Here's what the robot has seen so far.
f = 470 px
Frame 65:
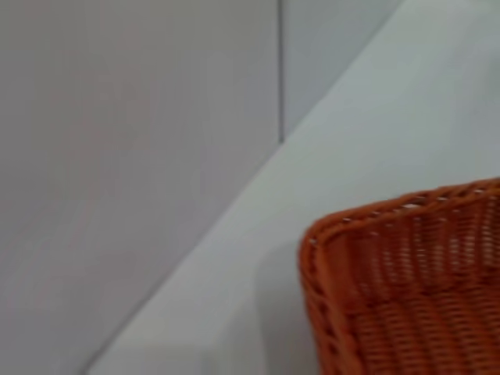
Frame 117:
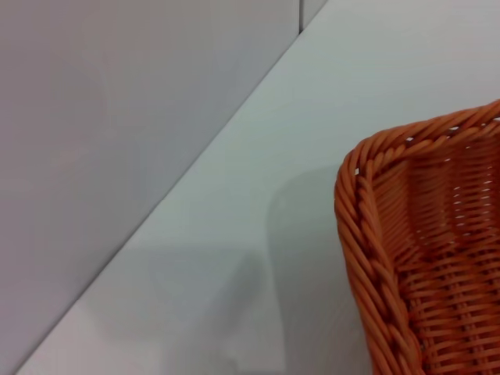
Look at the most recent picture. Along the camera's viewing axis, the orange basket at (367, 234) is 21 cm out.
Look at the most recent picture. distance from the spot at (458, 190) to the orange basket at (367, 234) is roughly 9 cm
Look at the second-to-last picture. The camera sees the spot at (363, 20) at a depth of 57 cm.
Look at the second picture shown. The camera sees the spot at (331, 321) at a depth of 28 cm.
